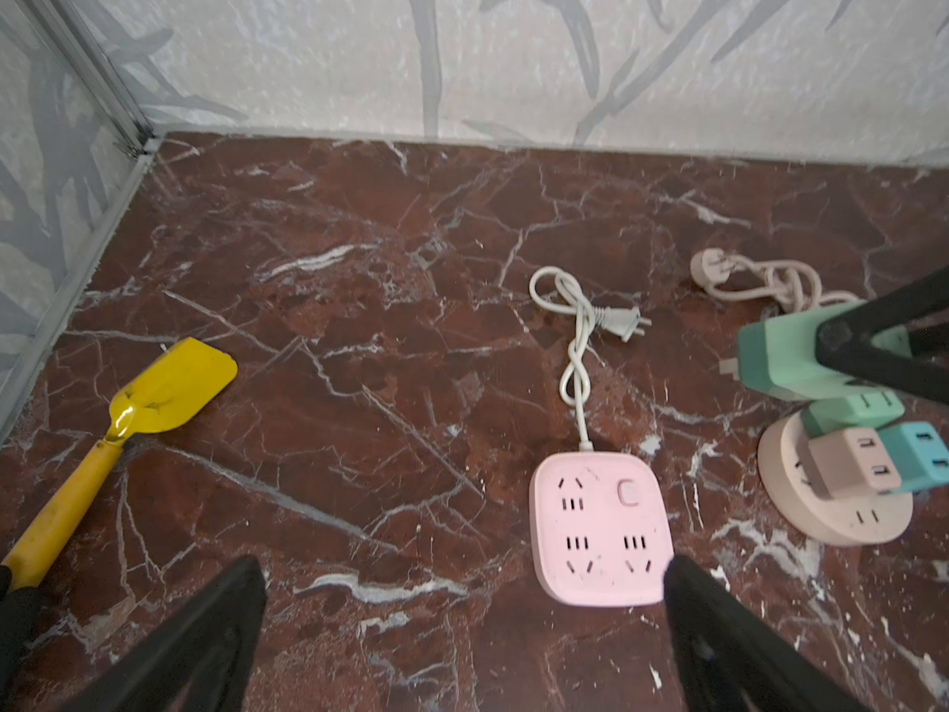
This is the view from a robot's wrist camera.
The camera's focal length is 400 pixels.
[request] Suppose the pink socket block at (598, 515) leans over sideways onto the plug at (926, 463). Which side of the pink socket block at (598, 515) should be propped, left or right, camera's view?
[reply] right
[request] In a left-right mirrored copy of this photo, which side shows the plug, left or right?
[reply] left
